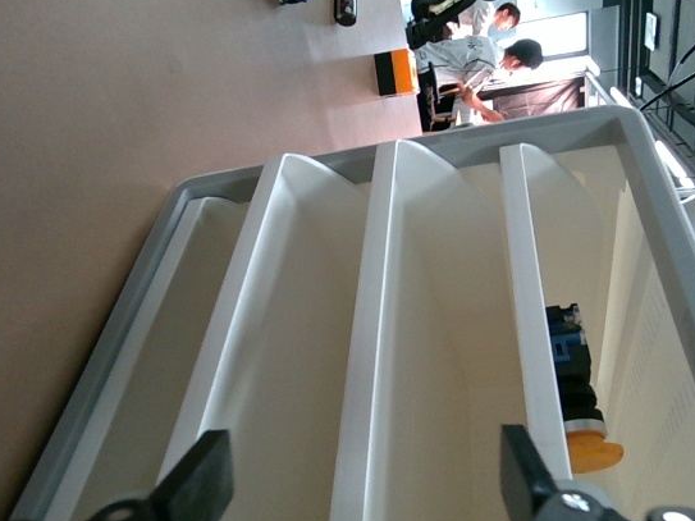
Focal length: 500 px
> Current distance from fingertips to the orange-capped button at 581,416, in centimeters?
12.3
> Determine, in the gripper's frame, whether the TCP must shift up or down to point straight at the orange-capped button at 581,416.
down
